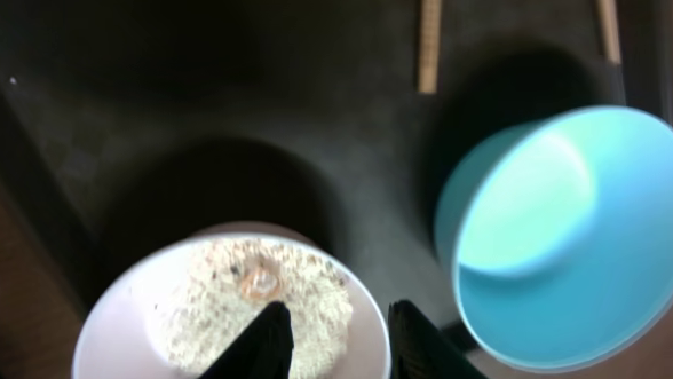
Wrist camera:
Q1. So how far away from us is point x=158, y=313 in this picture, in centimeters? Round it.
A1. 16 cm

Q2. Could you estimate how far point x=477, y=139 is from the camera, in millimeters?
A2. 186 mm

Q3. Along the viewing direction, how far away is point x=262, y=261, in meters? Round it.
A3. 0.17 m

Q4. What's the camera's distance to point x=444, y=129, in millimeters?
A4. 182 mm

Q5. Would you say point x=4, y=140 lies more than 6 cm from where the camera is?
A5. yes

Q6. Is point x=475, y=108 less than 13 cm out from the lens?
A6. no

